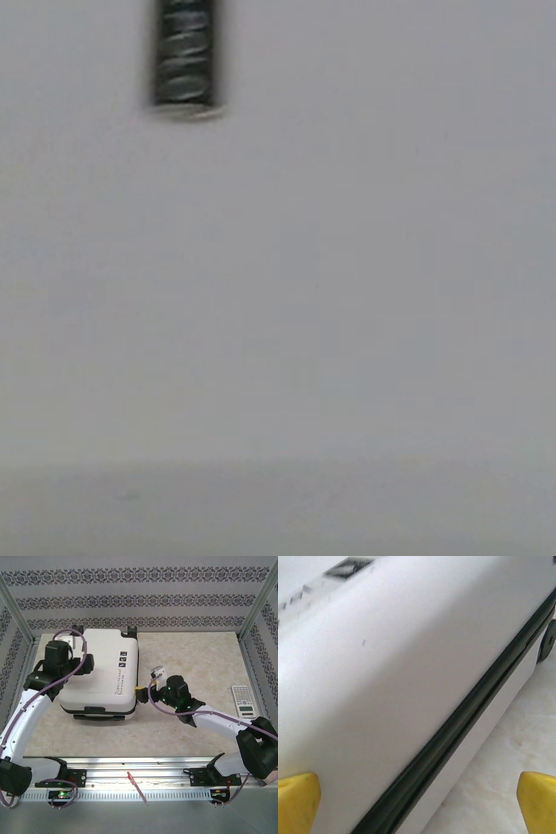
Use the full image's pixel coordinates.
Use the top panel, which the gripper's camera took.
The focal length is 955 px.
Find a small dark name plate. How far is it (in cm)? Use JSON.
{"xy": [184, 8], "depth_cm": 20.2}
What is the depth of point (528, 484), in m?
0.165
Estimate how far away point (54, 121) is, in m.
0.191
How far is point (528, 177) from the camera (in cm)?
19.6
